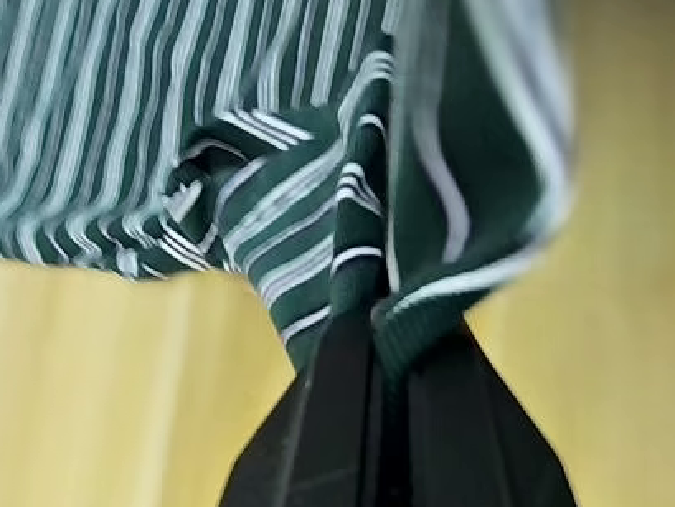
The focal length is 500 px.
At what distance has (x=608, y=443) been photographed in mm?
146

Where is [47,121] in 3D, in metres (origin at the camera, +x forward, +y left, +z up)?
(0.304, 0.165, 0.075)

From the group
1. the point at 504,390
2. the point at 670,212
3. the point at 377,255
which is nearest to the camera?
the point at 504,390

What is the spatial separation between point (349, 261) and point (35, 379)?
0.242 metres

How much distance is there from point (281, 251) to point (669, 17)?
0.518ft

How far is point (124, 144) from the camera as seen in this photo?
271 millimetres

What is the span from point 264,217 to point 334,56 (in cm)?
7.1

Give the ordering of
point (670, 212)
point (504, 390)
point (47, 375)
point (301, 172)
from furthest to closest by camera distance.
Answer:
1. point (47, 375)
2. point (301, 172)
3. point (670, 212)
4. point (504, 390)

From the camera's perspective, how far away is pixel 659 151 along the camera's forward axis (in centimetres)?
15.5

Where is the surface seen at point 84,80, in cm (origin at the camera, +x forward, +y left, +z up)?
(29.6, 14.1, 9.7)

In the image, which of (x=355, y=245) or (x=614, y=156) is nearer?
(x=355, y=245)

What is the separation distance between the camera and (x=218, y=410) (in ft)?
0.710

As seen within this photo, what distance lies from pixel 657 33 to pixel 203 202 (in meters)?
0.182

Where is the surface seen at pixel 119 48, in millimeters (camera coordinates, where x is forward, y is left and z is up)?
(288, 118, 112)

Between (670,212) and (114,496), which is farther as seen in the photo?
(114,496)

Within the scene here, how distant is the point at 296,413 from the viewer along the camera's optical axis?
64mm

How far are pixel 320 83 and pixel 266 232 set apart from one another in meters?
0.065

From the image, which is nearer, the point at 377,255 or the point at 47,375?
the point at 377,255

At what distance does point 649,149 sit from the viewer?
15.7 cm

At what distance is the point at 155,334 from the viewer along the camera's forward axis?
0.790 ft

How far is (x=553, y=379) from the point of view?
156mm

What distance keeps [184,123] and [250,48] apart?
0.157 feet

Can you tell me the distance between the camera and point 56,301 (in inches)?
10.80
